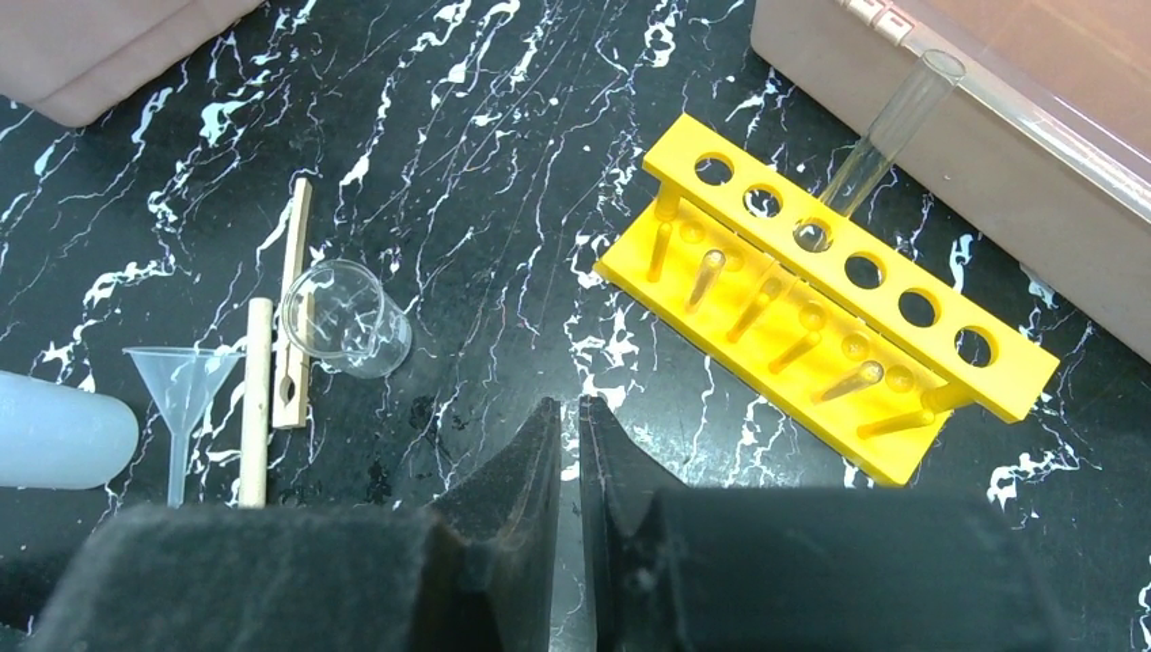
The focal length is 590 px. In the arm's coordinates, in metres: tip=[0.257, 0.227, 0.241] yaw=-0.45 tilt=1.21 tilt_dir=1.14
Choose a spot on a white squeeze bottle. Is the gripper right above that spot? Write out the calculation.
White squeeze bottle: at (69, 428)
Where the gripper would land: (578, 482)
Error right in the image ~ -0.283 m
Error up in the image ~ 0.028 m
Image right, in the arm's axes = (cos(yaw), sin(yaw)) = (cos(-0.45), sin(-0.45)) = (0.900, -0.435)
Image up, in the arm's axes = (-sin(yaw), cos(yaw)) = (0.435, 0.900)
Move = error right * image right + error up * image up = -0.283 * (0.900, -0.435) + 0.028 * (0.435, 0.900) = (-0.243, 0.148) m
Target = tip + move = (0.257, 0.227) + (-0.243, 0.148) = (0.014, 0.375) m
Length of the move = sqrt((-0.243)**2 + 0.148**2) = 0.285 m
Lined up (within 0.02 m)? 0.285 >= 0.02, so no
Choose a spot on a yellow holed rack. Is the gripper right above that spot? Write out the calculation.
Yellow holed rack: at (865, 374)
Where the gripper would land: (578, 482)
Error right in the image ~ 0.147 m
Error up in the image ~ 0.042 m
Image right, in the arm's axes = (cos(yaw), sin(yaw)) = (cos(-0.45), sin(-0.45)) = (0.900, -0.435)
Image up, in the arm's axes = (-sin(yaw), cos(yaw)) = (0.435, 0.900)
Move = error right * image right + error up * image up = 0.147 * (0.900, -0.435) + 0.042 * (0.435, 0.900) = (0.151, -0.026) m
Target = tip + move = (0.257, 0.227) + (0.151, -0.026) = (0.408, 0.201) m
Length of the move = sqrt(0.151**2 + (-0.026)**2) = 0.153 m
Lined up (within 0.02 m)? 0.153 >= 0.02, so no
